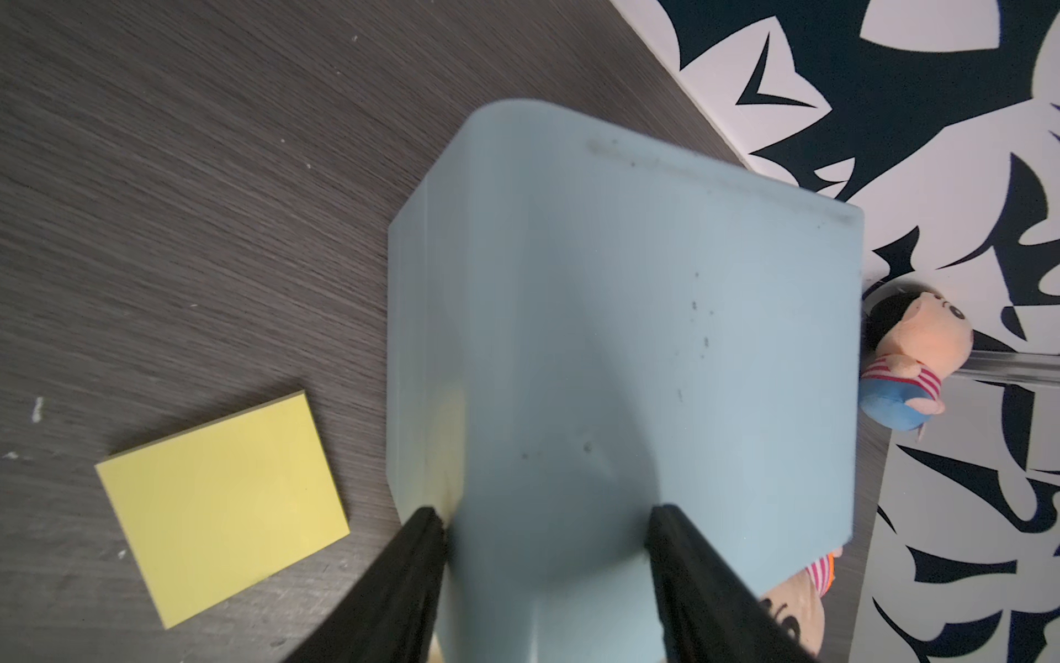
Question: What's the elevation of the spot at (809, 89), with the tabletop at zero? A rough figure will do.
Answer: 6 centimetres.

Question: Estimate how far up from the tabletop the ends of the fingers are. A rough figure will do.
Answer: 15 centimetres.

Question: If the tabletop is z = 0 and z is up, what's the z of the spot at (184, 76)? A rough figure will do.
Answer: 0 centimetres.

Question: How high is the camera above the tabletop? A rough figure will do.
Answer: 23 centimetres.

